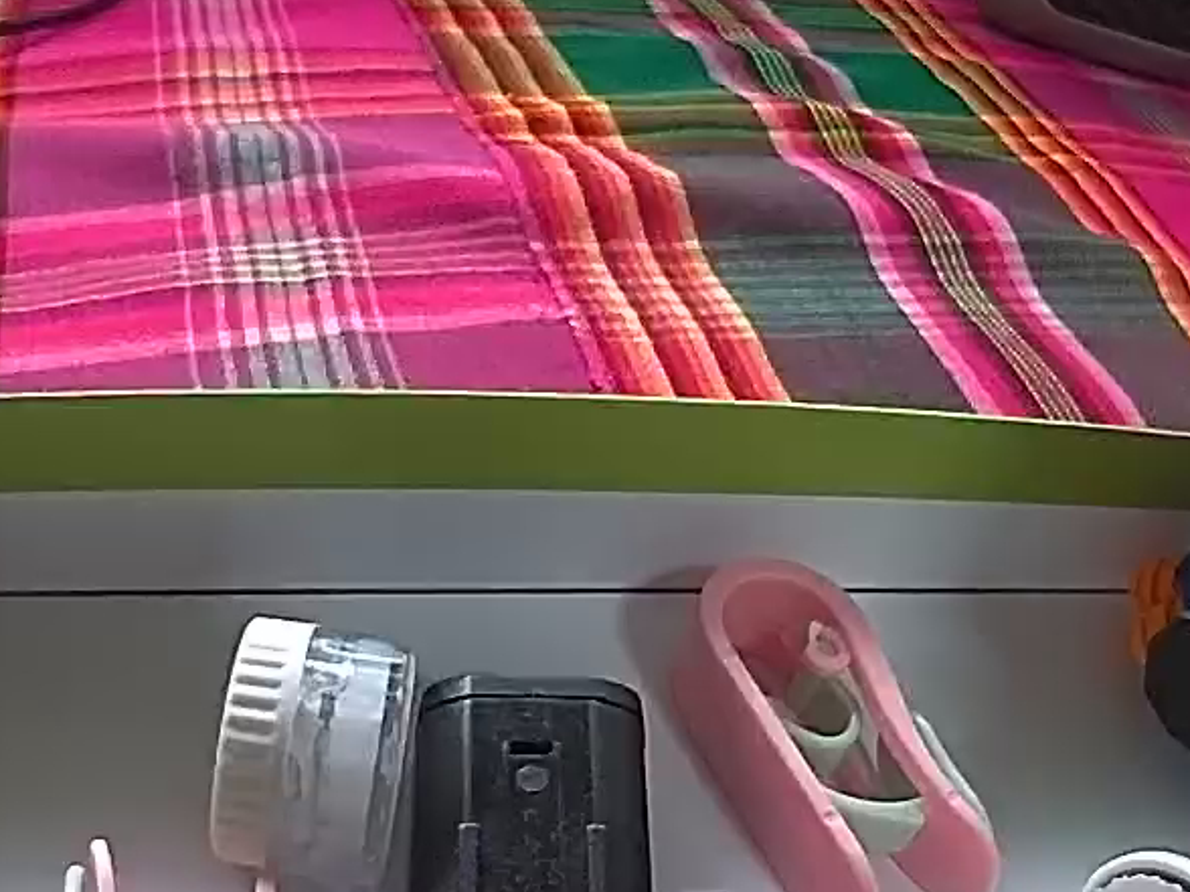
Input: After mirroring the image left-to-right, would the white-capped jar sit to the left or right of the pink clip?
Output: right
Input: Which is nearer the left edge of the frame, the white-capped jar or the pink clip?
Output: the white-capped jar
